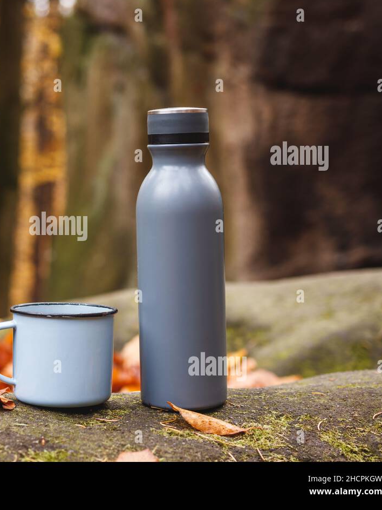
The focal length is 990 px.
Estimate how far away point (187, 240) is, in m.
0.800
